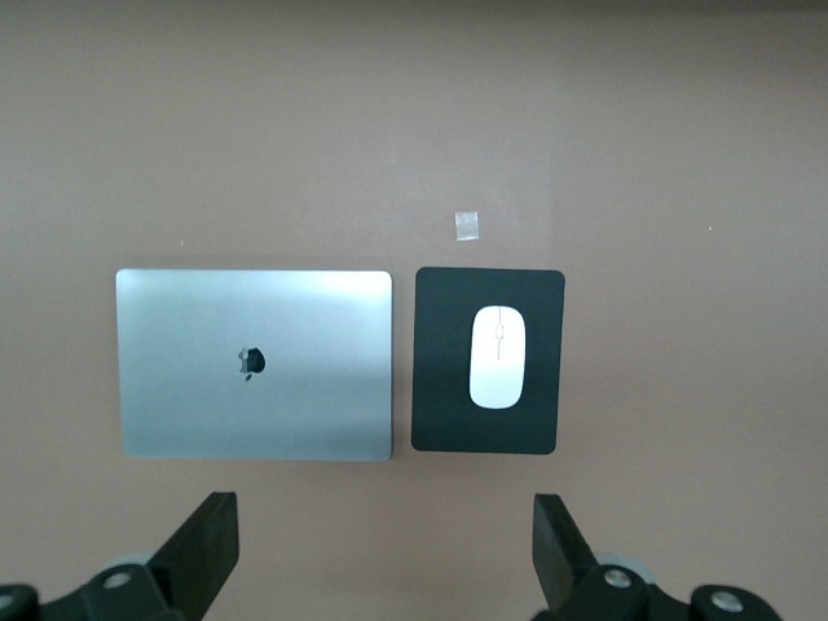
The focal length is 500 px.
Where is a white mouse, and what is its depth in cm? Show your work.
Location: (498, 333)
Opposite edges: (495, 408), (500, 306)
Size in the image = √((500 - 495)² + (408 - 306)²) = 102 px
Real size ≈ 11.4 cm
Depth = focal length · real size / size in the image = 500 · 11.4 / 102 = 55.9 cm
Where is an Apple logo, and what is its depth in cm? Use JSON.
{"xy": [251, 359], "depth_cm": 55.0}
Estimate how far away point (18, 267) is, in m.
0.556
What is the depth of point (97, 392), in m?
0.567
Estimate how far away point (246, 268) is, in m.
0.553
